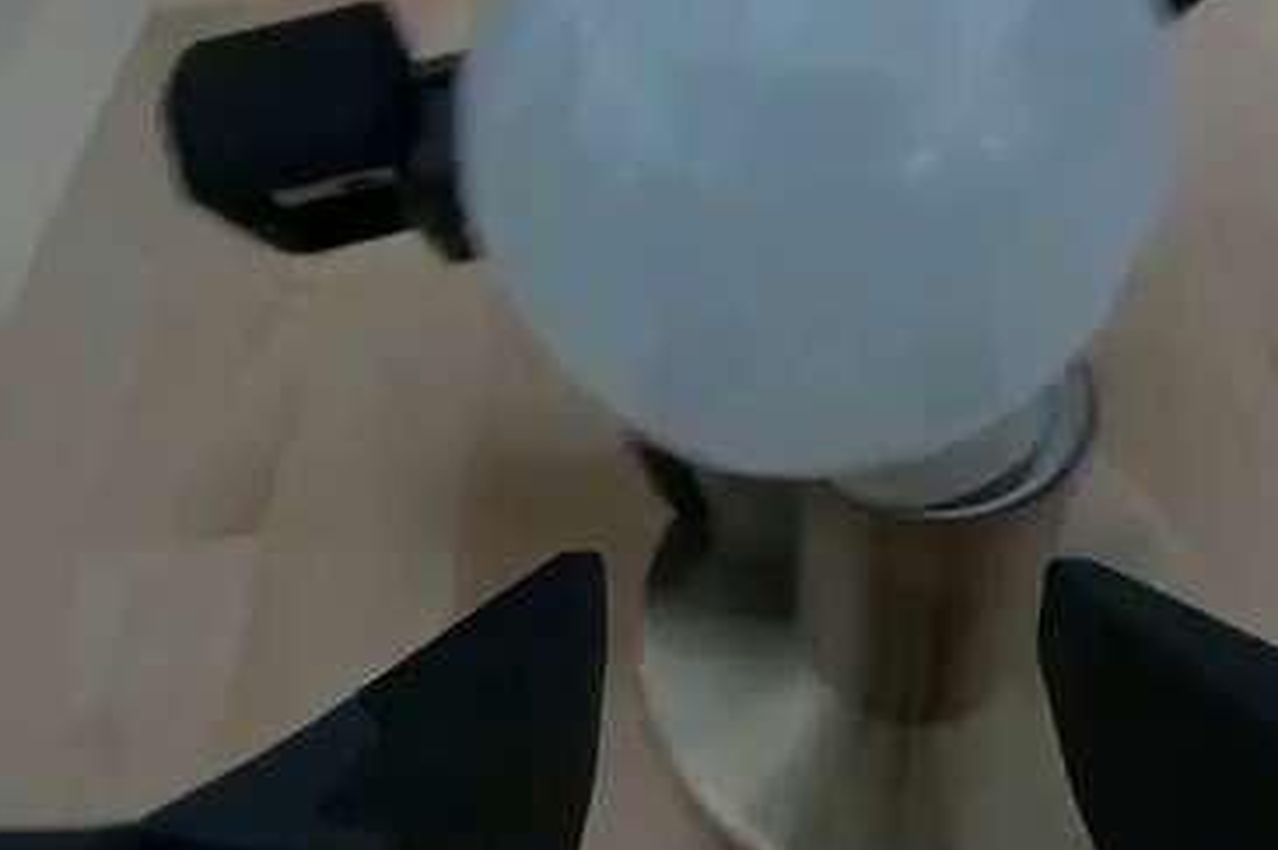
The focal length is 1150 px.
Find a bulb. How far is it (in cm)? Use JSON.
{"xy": [814, 85], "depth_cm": 8.8}
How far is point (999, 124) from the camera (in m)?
0.088
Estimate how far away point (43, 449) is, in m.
0.262
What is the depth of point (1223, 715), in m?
0.078
